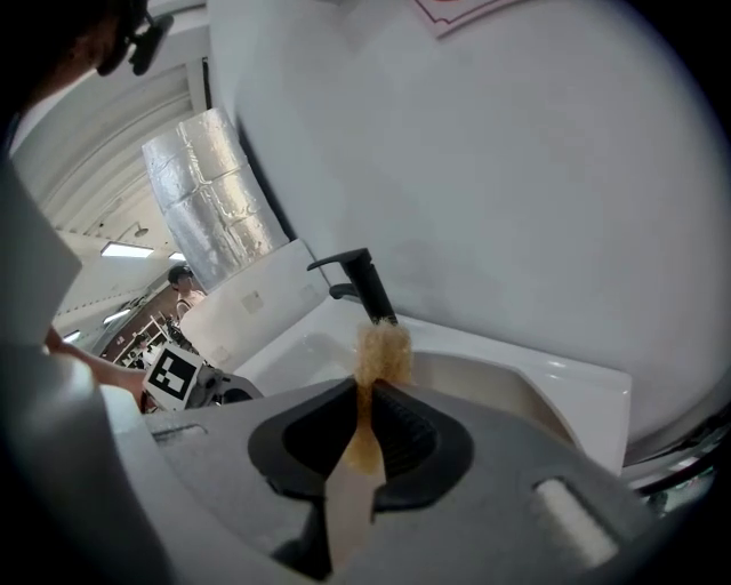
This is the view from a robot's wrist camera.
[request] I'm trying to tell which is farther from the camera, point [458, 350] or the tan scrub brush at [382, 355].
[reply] Point [458, 350]
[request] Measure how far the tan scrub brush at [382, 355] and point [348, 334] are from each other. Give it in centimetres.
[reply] 29.5 cm
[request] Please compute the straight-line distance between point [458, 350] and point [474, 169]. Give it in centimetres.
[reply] 23.4 cm
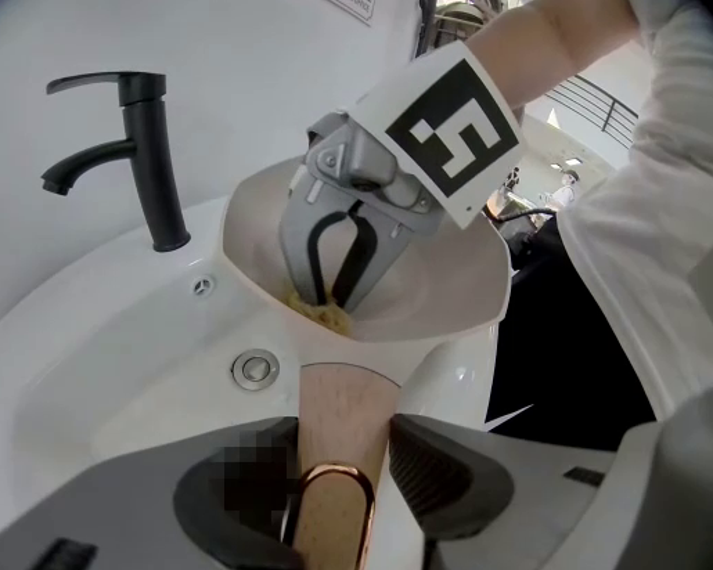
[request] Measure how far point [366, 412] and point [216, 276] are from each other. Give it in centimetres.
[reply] 21.8 cm
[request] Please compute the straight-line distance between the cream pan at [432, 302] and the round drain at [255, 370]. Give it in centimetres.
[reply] 23.8 cm
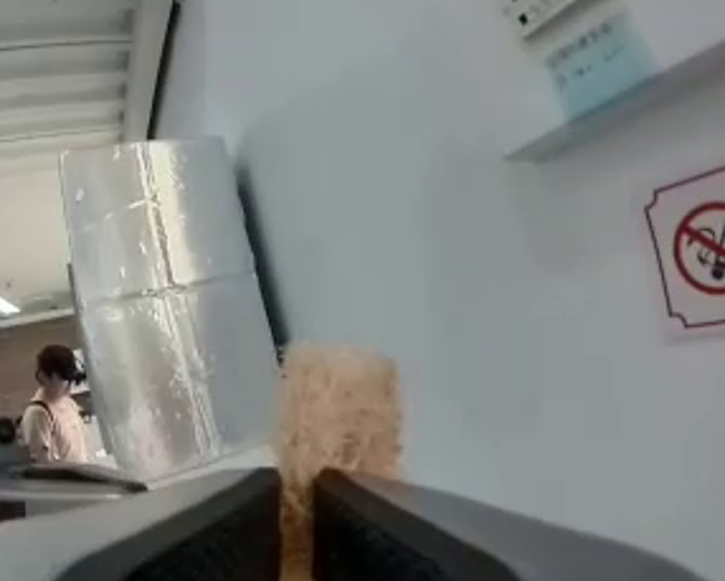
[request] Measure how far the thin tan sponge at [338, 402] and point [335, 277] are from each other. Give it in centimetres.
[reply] 51.8 cm
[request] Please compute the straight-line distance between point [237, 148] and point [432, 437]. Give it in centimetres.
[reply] 76.0 cm
